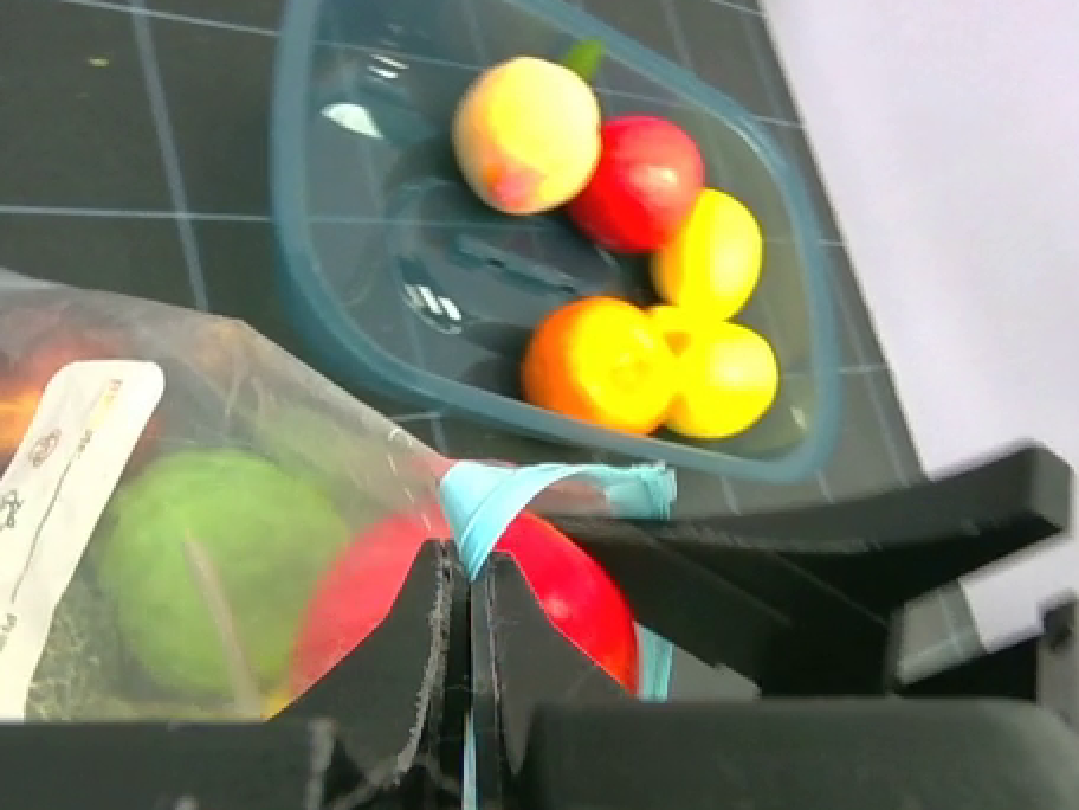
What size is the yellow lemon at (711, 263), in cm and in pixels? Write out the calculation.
Actual span ≈ 7.4 cm
Edges: (679, 305), (750, 213)
Apparent span = sqrt((750 - 679)^2 + (305 - 213)^2) = 116 px
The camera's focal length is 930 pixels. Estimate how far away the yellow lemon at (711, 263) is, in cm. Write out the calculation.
Depth = focal length * actual span / apparent span = 930 * 7.4 / 116 = 59.3 cm
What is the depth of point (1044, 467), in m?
0.185
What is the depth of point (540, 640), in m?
0.102
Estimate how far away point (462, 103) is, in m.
0.502
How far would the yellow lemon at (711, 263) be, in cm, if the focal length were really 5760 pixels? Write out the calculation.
Depth = focal length * actual span / apparent span = 5760 * 7.4 / 116 = 367.4 cm
